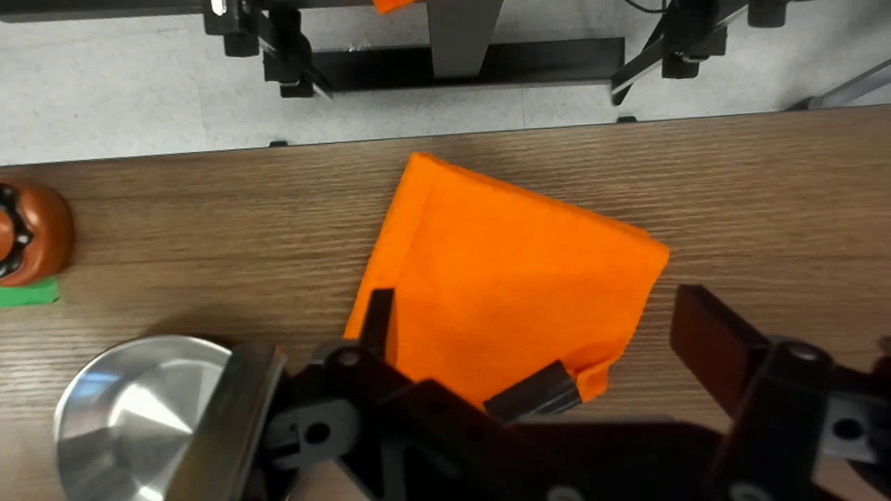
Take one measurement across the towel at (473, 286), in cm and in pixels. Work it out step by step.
Actual size ≈ 16.5 cm
Edge pixels: (372, 251), (628, 341)
Size in pixels = √((628 − 372)² + (341 − 251)²) = 271 px
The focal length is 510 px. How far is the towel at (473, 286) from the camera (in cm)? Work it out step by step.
Distance from the camera = focal length × actual size / size in pixels = 510 × 16.5 / 271 = 31.1 cm
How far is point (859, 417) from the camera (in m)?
0.11
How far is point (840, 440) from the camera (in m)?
0.11
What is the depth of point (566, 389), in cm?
31.0
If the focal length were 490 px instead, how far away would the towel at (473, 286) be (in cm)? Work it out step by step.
Distance from the camera = focal length × actual size / size in pixels = 490 × 16.5 / 271 = 29.8 cm
